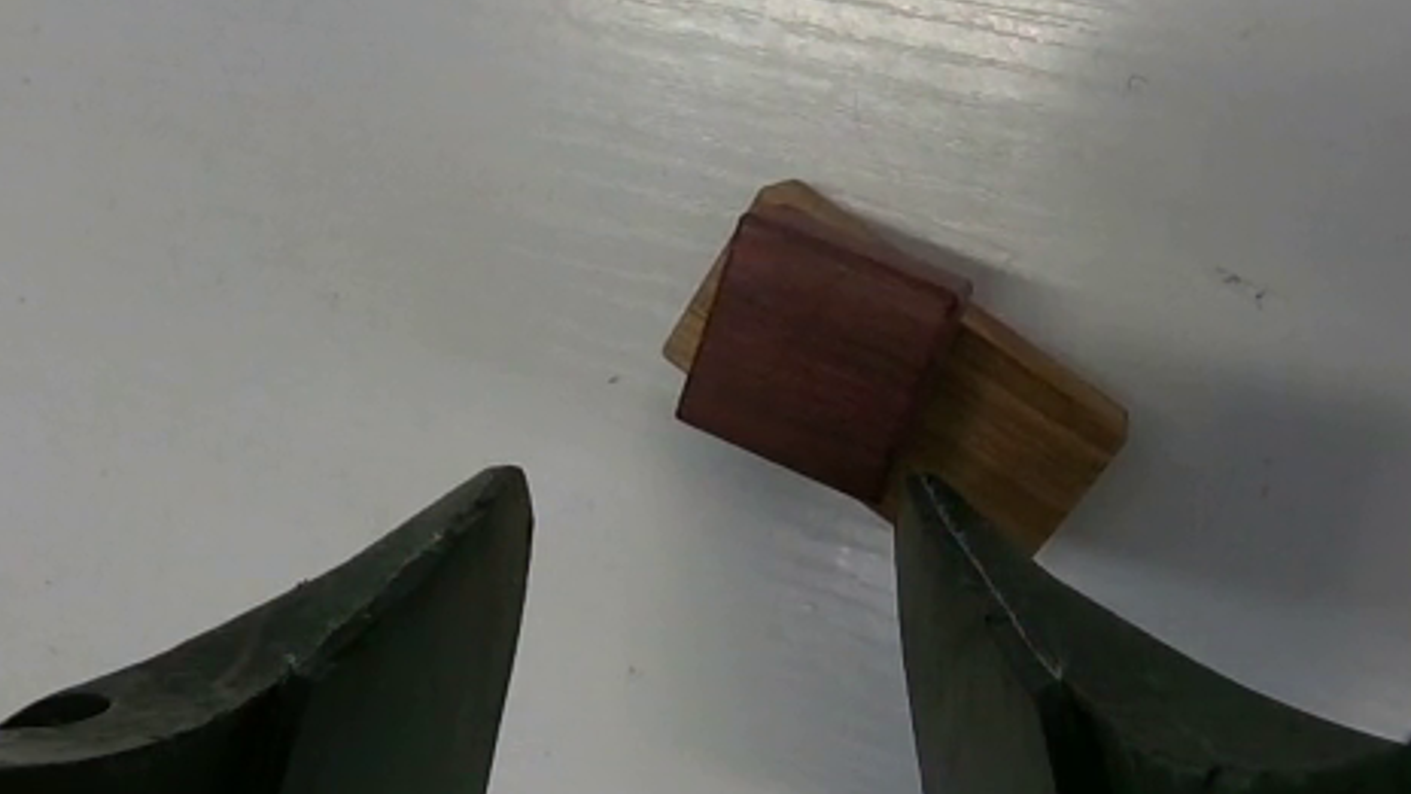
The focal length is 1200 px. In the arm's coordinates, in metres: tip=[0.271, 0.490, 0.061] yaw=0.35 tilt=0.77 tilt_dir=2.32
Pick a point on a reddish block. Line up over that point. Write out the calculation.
Reddish block: at (825, 342)
Going straight down, the gripper lands at: (739, 480)
Offset right in the picture ~ 0.012 m
Offset up in the picture ~ 0.019 m
Picture right, in the arm's axes = (cos(yaw), sin(yaw)) = (cos(0.35), sin(0.35)) = (0.939, 0.343)
Picture up, in the arm's axes = (-sin(yaw), cos(yaw)) = (-0.343, 0.939)
Move = offset right * picture right + offset up * picture up = 0.012 * (0.939, 0.343) + 0.019 * (-0.343, 0.939) = (0.005, 0.022) m
Target = tip + move = (0.271, 0.490) + (0.005, 0.022) = (0.276, 0.512) m
Length of the move = sqrt(0.005**2 + 0.022**2) = 0.023 m
Lined up before moving (within 0.02 m)? 0.023 >= 0.02, so no
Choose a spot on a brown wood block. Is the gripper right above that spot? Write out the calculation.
Brown wood block: at (1014, 427)
Going straight down, the gripper lands at: (739, 480)
Offset right in the picture ~ 0.034 m
Offset up in the picture ~ 0.006 m
Picture right, in the arm's axes = (cos(yaw), sin(yaw)) = (cos(0.35), sin(0.35)) = (0.939, 0.343)
Picture up, in the arm's axes = (-sin(yaw), cos(yaw)) = (-0.343, 0.939)
Move = offset right * picture right + offset up * picture up = 0.034 * (0.939, 0.343) + 0.006 * (-0.343, 0.939) = (0.030, 0.017) m
Target = tip + move = (0.271, 0.490) + (0.030, 0.017) = (0.301, 0.507) m
Length of the move = sqrt(0.030**2 + 0.017**2) = 0.034 m
Lined up (within 0.02 m)? 0.034 >= 0.02, so no
